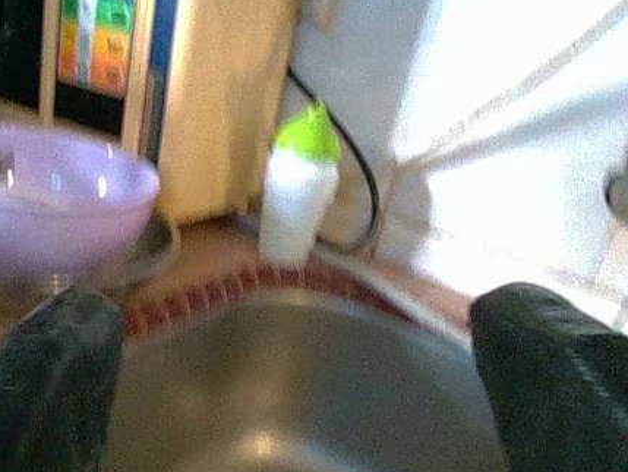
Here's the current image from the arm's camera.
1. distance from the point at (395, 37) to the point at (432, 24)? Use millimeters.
Around 28 mm
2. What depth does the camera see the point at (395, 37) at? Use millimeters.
Around 467 mm
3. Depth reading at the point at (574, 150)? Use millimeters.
Around 423 mm
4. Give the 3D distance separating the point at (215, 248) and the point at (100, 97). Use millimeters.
Around 131 mm
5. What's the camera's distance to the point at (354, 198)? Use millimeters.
Around 489 mm
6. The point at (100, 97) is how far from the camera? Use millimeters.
Around 394 mm
